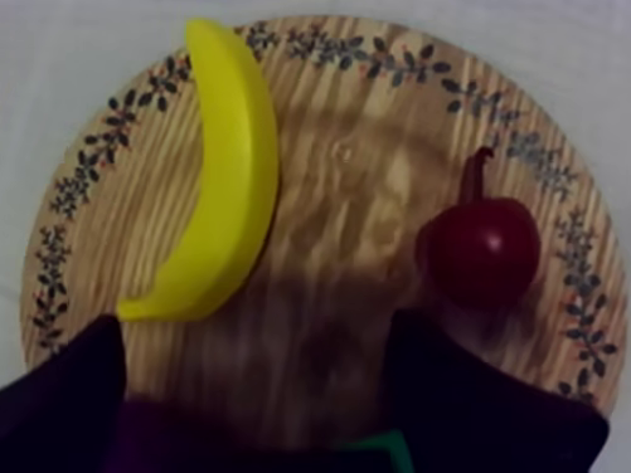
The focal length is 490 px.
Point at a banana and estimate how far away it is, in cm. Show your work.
Pixel: (203, 272)
Edge pixels: (180, 318), (247, 47)
Span in the image = √((247 - 180)² + (318 - 47)²) = 279 px
Physical span ≈ 14.1 cm
Distance from the camera = focal length × physical span / span in the image = 490 × 14.1 / 279 = 24.8 cm
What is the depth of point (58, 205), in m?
0.277
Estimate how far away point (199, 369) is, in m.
0.251
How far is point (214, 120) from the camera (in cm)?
22.7
